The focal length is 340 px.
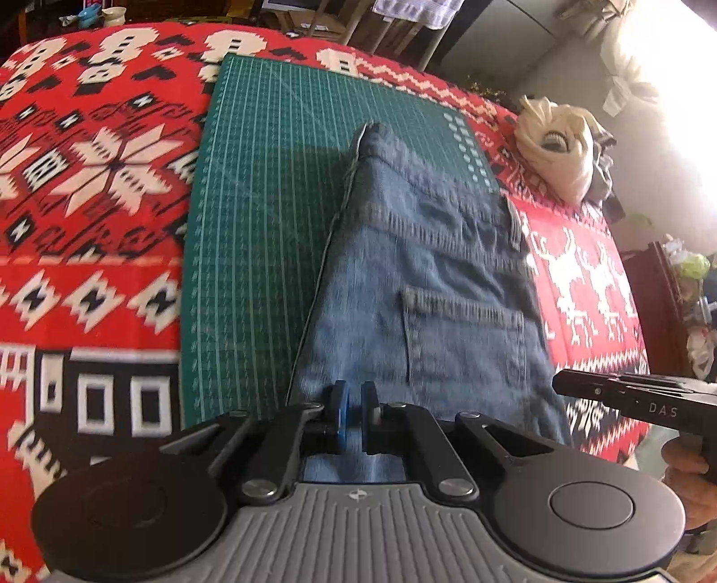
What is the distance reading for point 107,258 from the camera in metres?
0.15

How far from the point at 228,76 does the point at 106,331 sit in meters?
0.24

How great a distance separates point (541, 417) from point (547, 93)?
6.167 ft

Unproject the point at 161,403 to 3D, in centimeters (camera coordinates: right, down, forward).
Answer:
(-10.3, 4.7, 14.7)

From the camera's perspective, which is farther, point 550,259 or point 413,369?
point 550,259

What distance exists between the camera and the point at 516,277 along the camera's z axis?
255mm

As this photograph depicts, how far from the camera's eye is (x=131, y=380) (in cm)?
14.3

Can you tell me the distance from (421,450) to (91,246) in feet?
0.67

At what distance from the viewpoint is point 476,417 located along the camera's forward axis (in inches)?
3.77

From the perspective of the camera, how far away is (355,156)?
0.697 ft

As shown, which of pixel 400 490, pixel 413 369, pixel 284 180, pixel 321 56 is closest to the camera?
pixel 400 490

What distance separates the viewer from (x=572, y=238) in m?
0.38

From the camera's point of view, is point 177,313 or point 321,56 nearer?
point 177,313

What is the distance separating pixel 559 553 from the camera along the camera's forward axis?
36 millimetres

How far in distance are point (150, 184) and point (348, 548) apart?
0.23m

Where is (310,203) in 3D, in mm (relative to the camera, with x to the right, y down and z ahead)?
(-34, -76, 221)

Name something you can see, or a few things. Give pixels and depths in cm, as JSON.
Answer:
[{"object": "green cutting mat", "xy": [251, 215], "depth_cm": 20.0}]

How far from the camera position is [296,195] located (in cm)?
21.9
